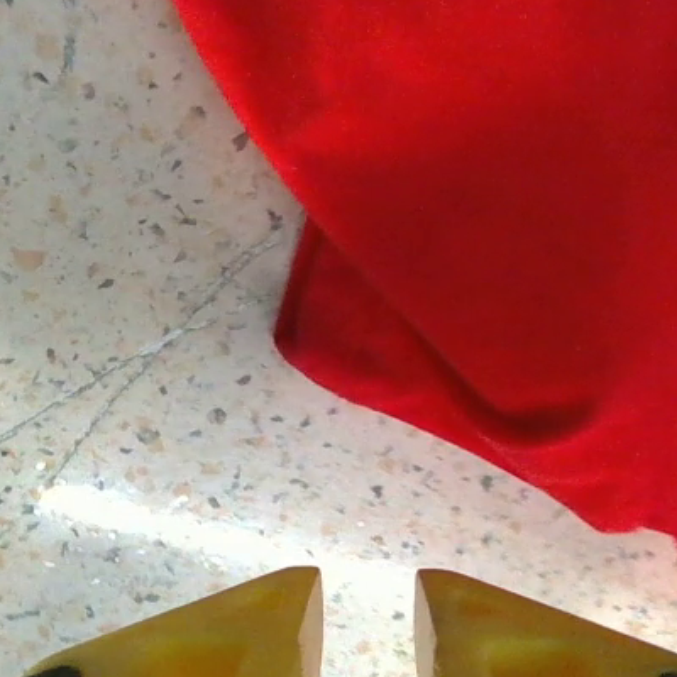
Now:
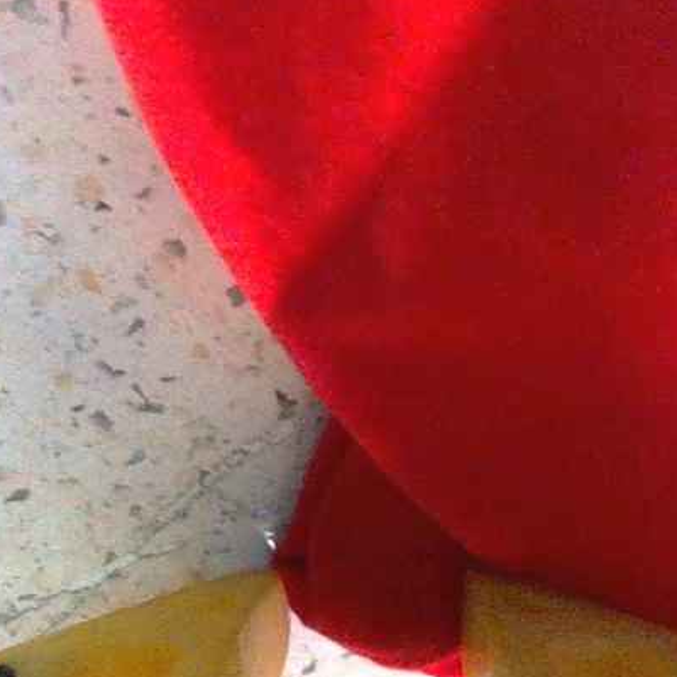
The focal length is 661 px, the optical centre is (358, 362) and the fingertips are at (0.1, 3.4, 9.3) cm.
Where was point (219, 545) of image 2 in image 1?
[237, 323]
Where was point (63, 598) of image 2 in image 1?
[136, 360]
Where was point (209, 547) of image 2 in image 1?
[230, 324]
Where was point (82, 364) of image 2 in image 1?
[144, 191]
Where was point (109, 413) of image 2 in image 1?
[162, 225]
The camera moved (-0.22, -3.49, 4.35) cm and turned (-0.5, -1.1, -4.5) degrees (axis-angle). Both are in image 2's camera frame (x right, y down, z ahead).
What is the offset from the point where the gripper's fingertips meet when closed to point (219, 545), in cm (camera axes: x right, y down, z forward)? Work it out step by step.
Match in image 1: (237, 323)
Lens distortion: small
Corrected for the turn = (237, 323) rotated by (0.5, 1.1, 4.5) degrees = (254, 308)
Disparity in y = 308 - 545 = -237 px
Pixels from centre = 308 - 362 = -54 px
Depth = (focal length * move down - pixels from centre * move ahead) / disparity = (661 * (-3.49) - (-54) * 4.35) / (-237) = (-2306.89 - (-234.9)) / (-237) = -2071.99 / (-237) = 8.7 cm
Right of the camera = (x - centre x) * depth / focal length = (219 - 358) * 8.7 / 661 = -1.8 cm
Down from the camera = (y - centre y) * depth / focal length = (545 - 362) * 8.7 / 661 = 2.4 cm
From the fingertips = (right, down, depth) - fingertips = (-1.8, 2.4, 8.7) - (0.1, 3.4, 9.3) = (-1.9, -1.0, -0.6) cm
Between the fingers? maybe
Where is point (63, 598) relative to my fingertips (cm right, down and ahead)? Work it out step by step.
Match in image 1: (136, 360)
Lens distortion: small
Corrected for the turn = (136, 360) rotated by (0.5, 1.1, 4.5) degrees = (151, 337)
Disparity in y = 337 - 598 = -261 px
Pixels from centre = 337 - 362 = -25 px
Depth = (focal length * move down - pixels from centre * move ahead) / disparity = (661 * (-3.49) - (-25) * 4.35) / (-261) = (-2306.89 - (-108.75)) / (-261) = -2198.14 / (-261) = 8.4 cm
Right of the camera = (x - centre x) * depth / focal length = (63 - 358) * 8.4 / 661 = -3.7 cm
Down from the camera = (y - centre y) * depth / focal length = (598 - 362) * 8.4 / 661 = 3.0 cm
From the fingertips = (right, down, depth) - fingertips = (-3.7, 3.0, 8.4) - (0.1, 3.4, 9.3) = (-3.8, -0.4, -0.9) cm
Between the fingers? maybe
